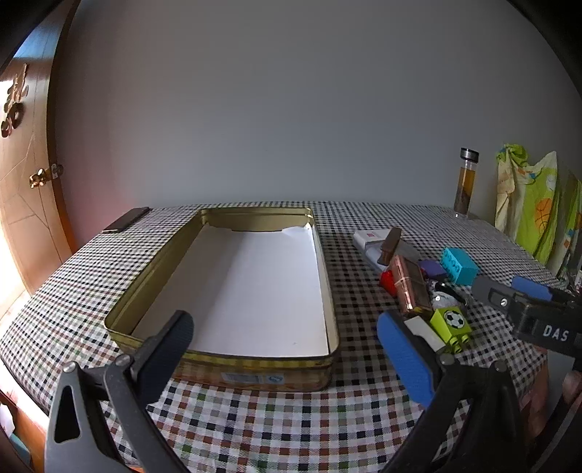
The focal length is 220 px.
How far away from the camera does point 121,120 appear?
1.510ft

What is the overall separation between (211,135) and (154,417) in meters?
0.59

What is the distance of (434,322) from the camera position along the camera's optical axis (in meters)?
0.18

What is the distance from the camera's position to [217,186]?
576mm

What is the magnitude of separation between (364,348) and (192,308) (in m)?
0.18

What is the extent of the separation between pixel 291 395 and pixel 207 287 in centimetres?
16.2

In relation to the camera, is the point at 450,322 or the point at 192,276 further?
the point at 192,276

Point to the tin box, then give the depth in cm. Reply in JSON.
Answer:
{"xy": [255, 368], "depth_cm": 12.8}

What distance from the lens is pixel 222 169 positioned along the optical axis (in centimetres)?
55.5

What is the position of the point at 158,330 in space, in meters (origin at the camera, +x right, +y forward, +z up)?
(-0.127, 0.187, -0.082)

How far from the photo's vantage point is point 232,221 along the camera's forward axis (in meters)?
0.39

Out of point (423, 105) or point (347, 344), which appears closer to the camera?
point (347, 344)

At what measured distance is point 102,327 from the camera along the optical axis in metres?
0.18

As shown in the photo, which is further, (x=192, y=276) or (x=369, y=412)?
(x=192, y=276)

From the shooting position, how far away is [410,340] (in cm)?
7.3

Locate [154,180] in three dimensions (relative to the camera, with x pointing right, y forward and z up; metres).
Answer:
(-0.386, 0.560, 0.202)

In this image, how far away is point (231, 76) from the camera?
1.423 ft

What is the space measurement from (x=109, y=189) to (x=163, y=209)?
0.26 meters
